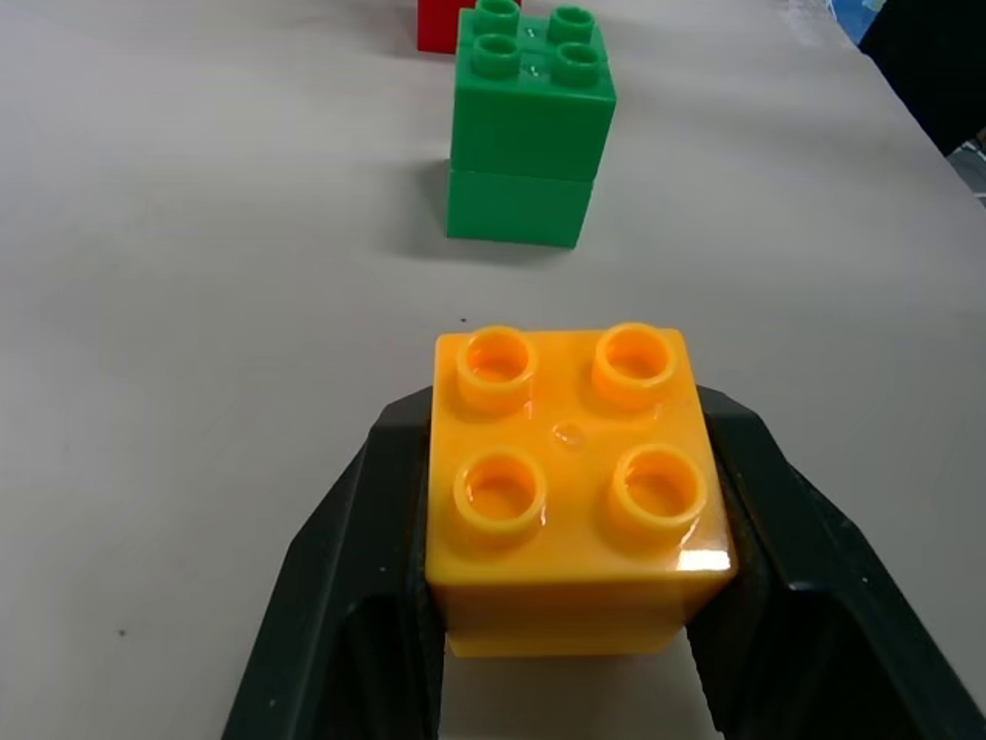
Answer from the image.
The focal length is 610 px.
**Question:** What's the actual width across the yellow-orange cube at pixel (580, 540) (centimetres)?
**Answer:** 3.3 cm

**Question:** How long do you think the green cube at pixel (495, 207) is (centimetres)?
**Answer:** 3.0 cm

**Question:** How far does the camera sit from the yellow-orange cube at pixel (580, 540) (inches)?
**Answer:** 2.5 in

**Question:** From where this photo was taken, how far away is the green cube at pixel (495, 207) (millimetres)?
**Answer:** 132 mm

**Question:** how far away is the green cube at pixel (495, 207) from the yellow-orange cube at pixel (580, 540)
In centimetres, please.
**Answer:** 8.7 cm

